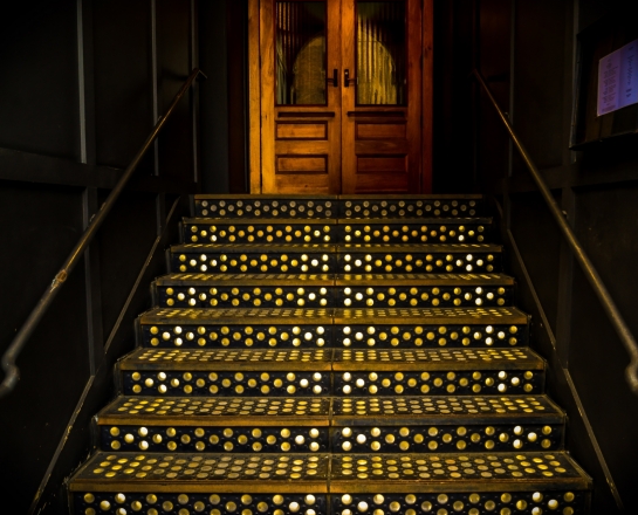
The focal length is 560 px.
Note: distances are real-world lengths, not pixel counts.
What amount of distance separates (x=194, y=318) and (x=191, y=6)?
2.84 meters

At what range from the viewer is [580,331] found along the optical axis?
7.83 ft

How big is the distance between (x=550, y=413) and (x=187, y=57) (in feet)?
11.7

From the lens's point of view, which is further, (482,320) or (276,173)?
(276,173)

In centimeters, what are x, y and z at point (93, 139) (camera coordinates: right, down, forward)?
(-103, -54, 254)

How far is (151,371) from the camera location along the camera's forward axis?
8.78 ft

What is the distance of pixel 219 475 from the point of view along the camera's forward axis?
2193mm

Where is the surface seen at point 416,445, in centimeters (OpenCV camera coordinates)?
(42, 81, 239)

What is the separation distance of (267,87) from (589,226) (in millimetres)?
3857

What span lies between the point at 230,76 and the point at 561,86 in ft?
11.4

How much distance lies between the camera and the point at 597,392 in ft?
7.26

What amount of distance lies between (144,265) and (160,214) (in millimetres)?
428

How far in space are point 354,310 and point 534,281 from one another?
96 centimetres

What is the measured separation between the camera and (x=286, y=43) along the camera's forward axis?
550 centimetres

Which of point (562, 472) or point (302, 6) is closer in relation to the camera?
point (562, 472)

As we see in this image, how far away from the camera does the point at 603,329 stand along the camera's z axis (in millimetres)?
2188

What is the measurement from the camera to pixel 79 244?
221 centimetres

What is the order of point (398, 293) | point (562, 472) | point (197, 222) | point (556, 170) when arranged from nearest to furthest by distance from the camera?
point (562, 472)
point (556, 170)
point (398, 293)
point (197, 222)

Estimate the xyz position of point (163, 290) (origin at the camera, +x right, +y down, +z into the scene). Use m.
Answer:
(-0.89, 0.19, 3.19)

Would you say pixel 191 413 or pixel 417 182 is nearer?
pixel 191 413

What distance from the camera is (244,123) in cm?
545

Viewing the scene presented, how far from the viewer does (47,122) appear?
7.09ft

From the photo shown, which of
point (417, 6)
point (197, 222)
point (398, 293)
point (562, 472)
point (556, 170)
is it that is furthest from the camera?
point (417, 6)
